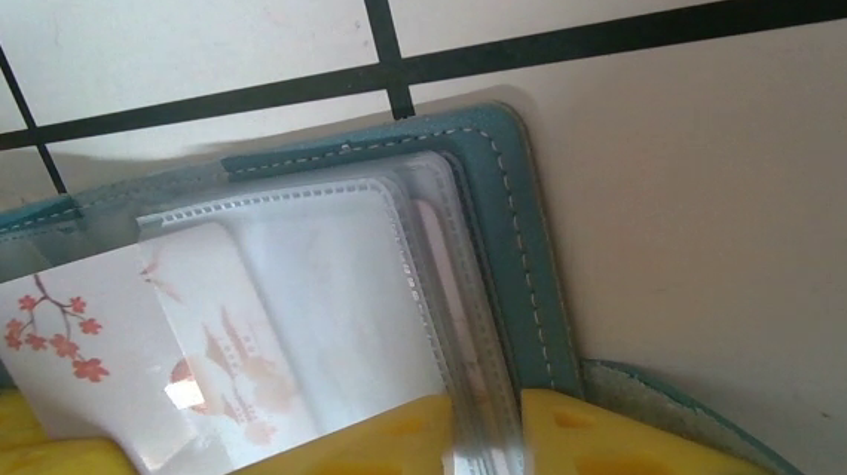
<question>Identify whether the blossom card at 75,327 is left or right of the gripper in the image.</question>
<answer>Pretty sure it's left.</answer>
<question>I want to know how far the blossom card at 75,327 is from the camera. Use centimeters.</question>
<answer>That's 11cm.</answer>
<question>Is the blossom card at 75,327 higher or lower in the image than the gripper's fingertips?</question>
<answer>The blossom card at 75,327 is higher in the image.</answer>
